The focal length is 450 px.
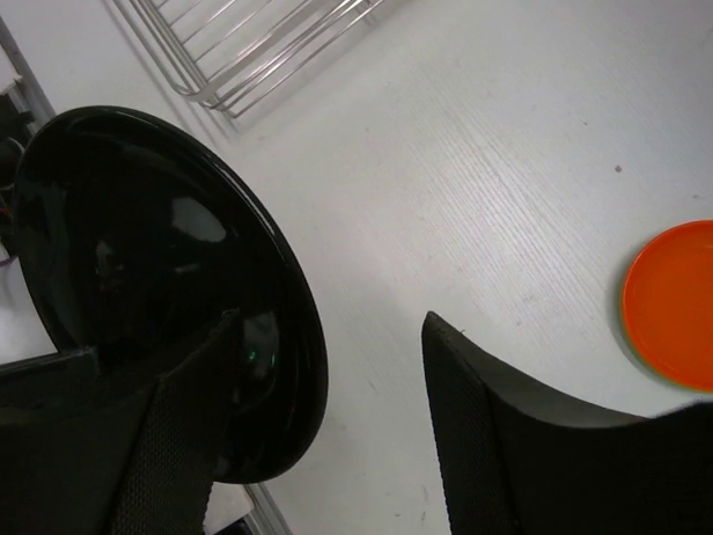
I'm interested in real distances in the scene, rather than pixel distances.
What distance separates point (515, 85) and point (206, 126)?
0.349 meters

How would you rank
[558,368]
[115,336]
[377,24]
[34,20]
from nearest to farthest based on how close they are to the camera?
[115,336] < [558,368] < [377,24] < [34,20]

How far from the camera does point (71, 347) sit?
0.204m

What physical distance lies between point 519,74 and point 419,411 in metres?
0.363

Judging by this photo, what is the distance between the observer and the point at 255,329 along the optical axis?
0.159 metres

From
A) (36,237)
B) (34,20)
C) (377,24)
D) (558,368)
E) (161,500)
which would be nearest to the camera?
(161,500)

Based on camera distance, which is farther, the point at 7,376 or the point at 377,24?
the point at 377,24

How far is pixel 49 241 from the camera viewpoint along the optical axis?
0.184 metres

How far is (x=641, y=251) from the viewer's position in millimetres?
414

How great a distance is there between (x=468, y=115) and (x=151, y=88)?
381 millimetres

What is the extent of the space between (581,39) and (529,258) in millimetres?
233

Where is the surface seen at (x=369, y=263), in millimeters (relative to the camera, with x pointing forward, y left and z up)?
(481, -14, 4)

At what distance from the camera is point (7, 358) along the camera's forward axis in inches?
21.27

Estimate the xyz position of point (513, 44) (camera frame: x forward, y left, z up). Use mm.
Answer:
(478, -165, 235)

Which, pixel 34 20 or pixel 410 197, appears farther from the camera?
pixel 34 20

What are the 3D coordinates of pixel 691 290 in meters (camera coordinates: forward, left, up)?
(0.417, -0.309, -0.021)

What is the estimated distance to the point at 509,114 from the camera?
47.1 cm

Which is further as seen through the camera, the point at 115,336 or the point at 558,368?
the point at 558,368

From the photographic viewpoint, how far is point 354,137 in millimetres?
498

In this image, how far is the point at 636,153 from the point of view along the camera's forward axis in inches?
17.52

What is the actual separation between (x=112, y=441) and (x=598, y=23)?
0.562 metres

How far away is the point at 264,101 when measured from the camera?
52.2cm

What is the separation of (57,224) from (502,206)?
1.291 ft
